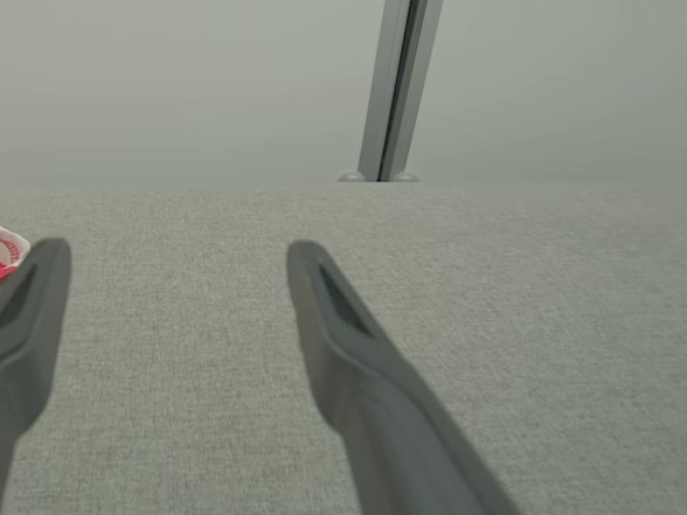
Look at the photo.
How far is the spot at (331, 187) from me, looking through this camera? 18.1 in.
Kindly provide the distance between the spot at (181, 139) and the spot at (331, 187). 12.9 in.
Length of the straight line joining the spot at (517, 51) and the spot at (297, 96)? 10.5 in.
From the camera's viewpoint, is the spot at (181, 139) closer in than the spot at (605, 143)? Write 1 for yes and 0 for no. 1
Say the depth of the spot at (517, 51). 29.4 in.
